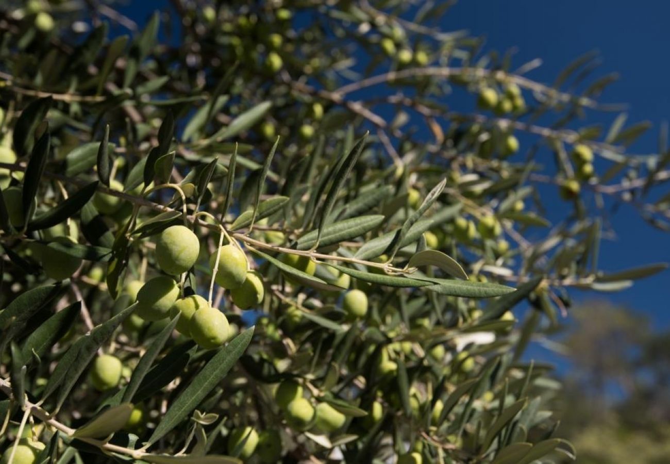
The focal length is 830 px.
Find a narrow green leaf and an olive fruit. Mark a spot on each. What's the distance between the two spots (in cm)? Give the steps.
Narrow green leaf: pixel (202, 383), depth: about 36.4 cm
Olive fruit: pixel (177, 249), depth: about 35.0 cm
Gap in the image plane: about 6.0 cm
Depth gap = 36.4 - 35.0 = 1.4 cm
Total distance = sqrt(gap in the image plane^2 + depth gap^2) = sqrt(6.0^2 + 1.4^2) = 6.2 cm
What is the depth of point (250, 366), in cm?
47.7
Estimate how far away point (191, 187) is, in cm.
36.5
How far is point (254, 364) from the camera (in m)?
0.477
